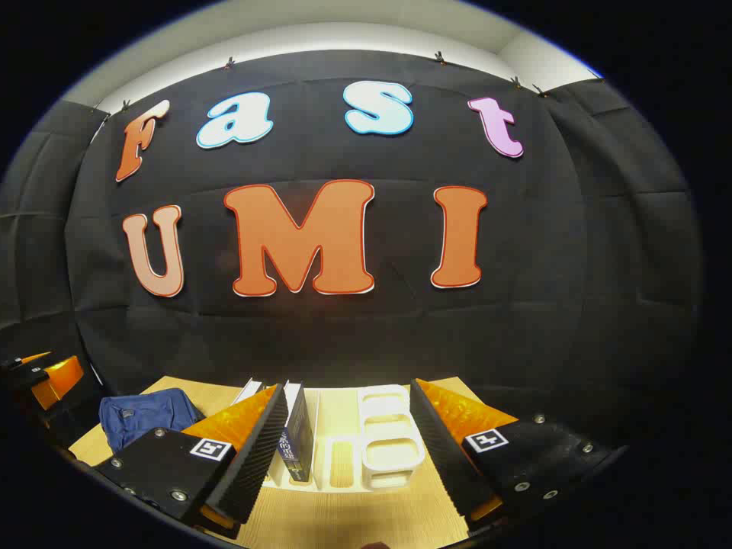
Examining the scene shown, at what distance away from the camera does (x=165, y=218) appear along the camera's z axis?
0.595 metres

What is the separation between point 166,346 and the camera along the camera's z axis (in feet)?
2.085

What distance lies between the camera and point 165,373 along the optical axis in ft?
2.077

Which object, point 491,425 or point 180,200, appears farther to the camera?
point 180,200

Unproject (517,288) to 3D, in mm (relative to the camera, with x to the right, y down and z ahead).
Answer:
(535, 51, 757)

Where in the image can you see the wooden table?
(345,518)

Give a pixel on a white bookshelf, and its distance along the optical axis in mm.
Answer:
(352,446), 456 mm

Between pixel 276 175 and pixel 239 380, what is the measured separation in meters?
0.752

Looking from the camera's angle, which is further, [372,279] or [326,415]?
[372,279]

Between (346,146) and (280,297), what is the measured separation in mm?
537

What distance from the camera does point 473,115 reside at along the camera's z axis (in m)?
0.650

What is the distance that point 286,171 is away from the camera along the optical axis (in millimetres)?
634

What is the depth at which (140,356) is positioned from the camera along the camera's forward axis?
0.598 meters

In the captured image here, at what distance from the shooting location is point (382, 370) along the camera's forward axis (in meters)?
0.740

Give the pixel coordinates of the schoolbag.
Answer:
(142, 423)

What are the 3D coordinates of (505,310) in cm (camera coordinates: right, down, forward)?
(49.3, 13.8, 76.5)

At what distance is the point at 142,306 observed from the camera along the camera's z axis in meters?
0.610

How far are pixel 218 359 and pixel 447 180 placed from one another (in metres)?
0.976

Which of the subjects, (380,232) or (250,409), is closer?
(250,409)

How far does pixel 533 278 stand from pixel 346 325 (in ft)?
2.256

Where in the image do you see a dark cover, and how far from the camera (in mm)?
[299,442], 355 mm
